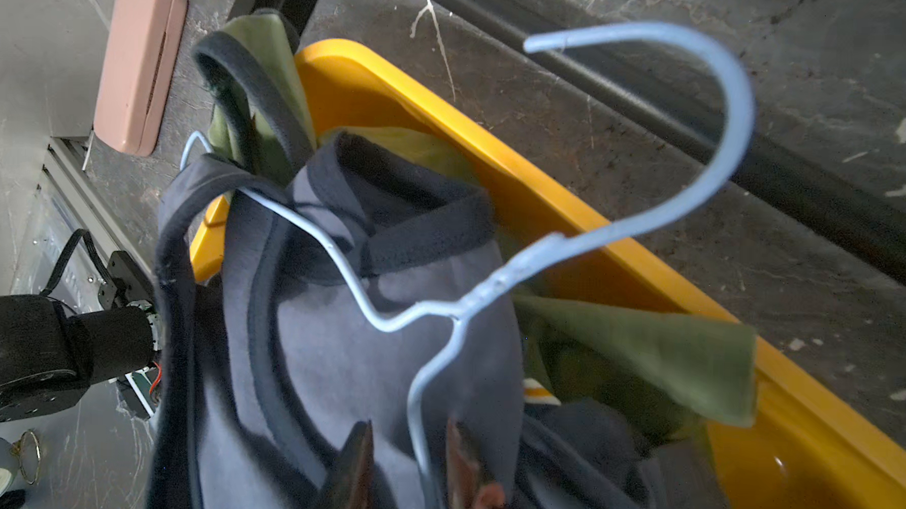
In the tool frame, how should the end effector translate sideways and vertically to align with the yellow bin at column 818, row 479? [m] 0.171 meters right, 0.060 meters down
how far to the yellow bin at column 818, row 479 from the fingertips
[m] 0.183 meters
